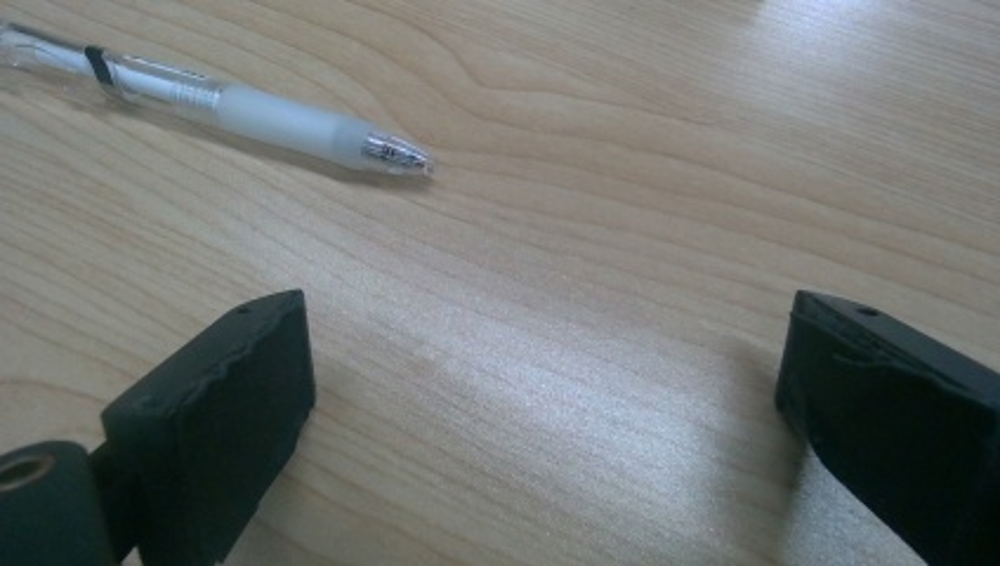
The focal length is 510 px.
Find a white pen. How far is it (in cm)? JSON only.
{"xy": [237, 109], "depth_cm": 12.3}
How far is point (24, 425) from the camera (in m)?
0.098
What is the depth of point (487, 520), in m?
0.091
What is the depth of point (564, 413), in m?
0.100
